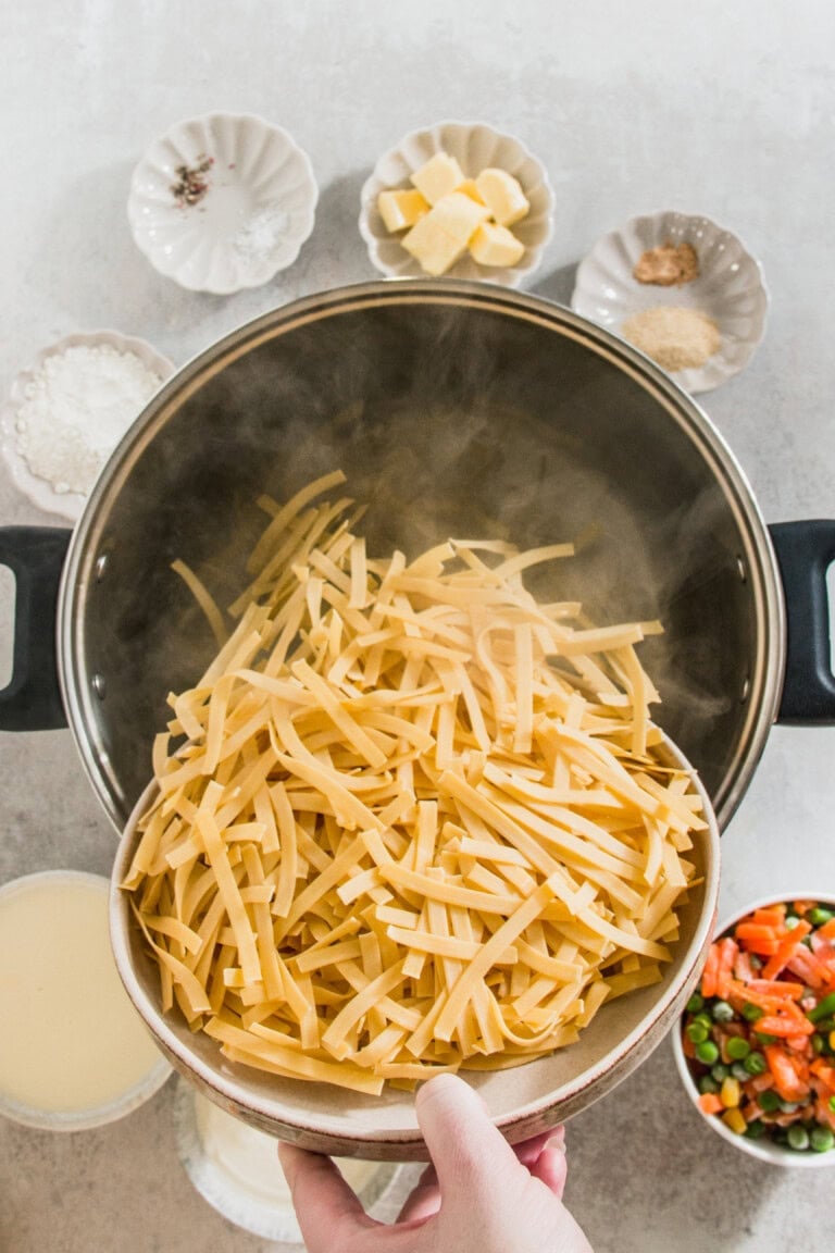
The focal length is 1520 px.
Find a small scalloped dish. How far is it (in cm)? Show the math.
Location: (703, 294)
Endpoints: (592, 250), (763, 326)
Size in pixels = √((763 - 592)² + (326 - 250)²) = 187 px
True size ≈ 8.4 cm
Distance = focal length · true size / size in pixels = 1520 · 8.4 / 187 = 68.3 cm
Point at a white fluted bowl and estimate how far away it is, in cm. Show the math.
Location: (472, 162)
Endpoints: (362, 202), (552, 195)
Size in pixels = √((552 - 362)² + (202 - 195)²) = 190 px
True size ≈ 8.5 cm
Distance = focal length · true size / size in pixels = 1520 · 8.5 / 190 = 68.0 cm
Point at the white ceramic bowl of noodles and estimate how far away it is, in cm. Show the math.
Location: (396, 1112)
Endpoints: (175, 1062), (676, 1016)
Size in pixels = √((676 - 175)² + (1062 - 1016)²) = 503 px
True size ≈ 16.1 cm
Distance = focal length · true size / size in pixels = 1520 · 16.1 / 503 = 48.7 cm
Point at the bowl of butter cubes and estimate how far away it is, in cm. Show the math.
Location: (457, 207)
Endpoints: (362, 207), (552, 205)
Size in pixels = √((552 - 362)² + (207 - 205)²) = 190 px
True size ≈ 8.4 cm
Distance = focal length · true size / size in pixels = 1520 · 8.4 / 190 = 67.2 cm
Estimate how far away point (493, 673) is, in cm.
52.9
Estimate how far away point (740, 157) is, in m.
0.706
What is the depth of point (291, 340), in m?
0.553
